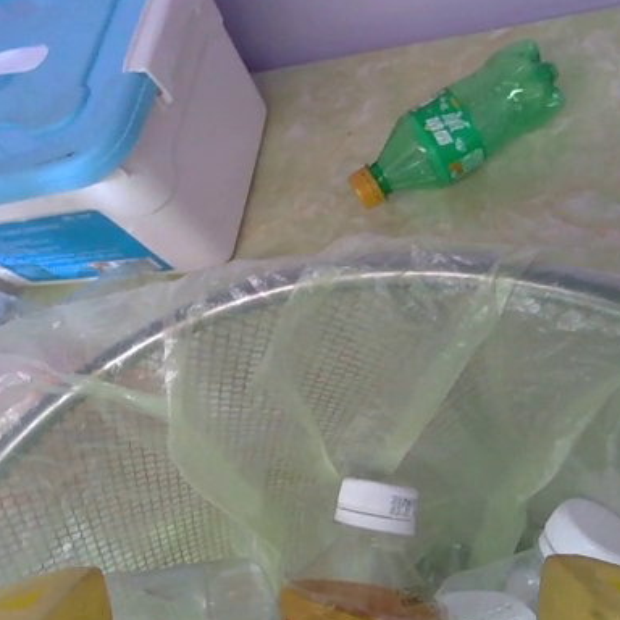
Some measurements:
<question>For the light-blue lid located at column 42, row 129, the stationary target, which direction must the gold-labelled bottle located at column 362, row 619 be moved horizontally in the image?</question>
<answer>left</answer>
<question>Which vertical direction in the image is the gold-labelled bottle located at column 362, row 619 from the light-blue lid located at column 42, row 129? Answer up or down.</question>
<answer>down</answer>
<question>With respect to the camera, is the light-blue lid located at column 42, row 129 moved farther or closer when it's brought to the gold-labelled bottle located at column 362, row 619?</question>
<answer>closer</answer>
